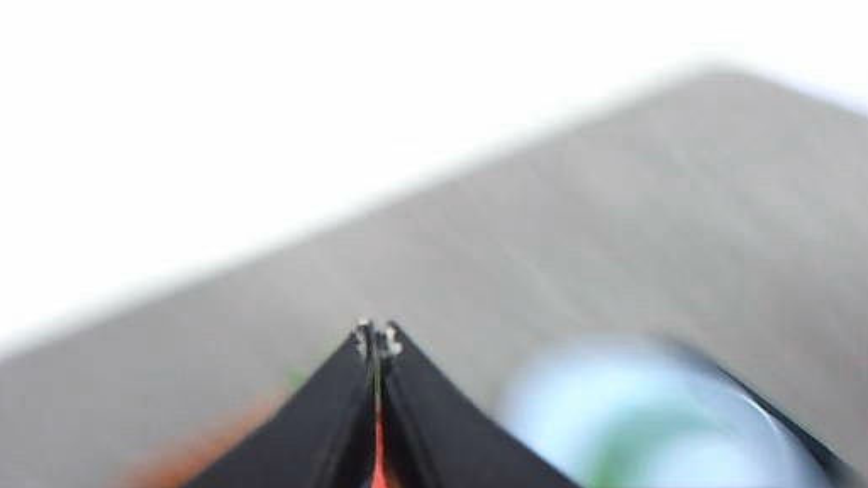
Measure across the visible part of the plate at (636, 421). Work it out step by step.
True size ≈ 22.2 cm
Opposite edges: (499, 412), (790, 420)
Size in pixels = √((790 - 499)² + (420 - 412)²) = 291 px
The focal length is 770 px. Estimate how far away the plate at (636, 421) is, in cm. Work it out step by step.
Depth = focal length · true size / size in pixels = 770 · 22.2 / 291 = 58.7 cm
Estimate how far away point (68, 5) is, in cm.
64.4
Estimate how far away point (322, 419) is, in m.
0.094
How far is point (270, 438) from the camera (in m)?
0.090
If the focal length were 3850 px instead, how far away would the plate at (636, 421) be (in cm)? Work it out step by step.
Depth = focal length · true size / size in pixels = 3850 · 22.2 / 291 = 293.7 cm
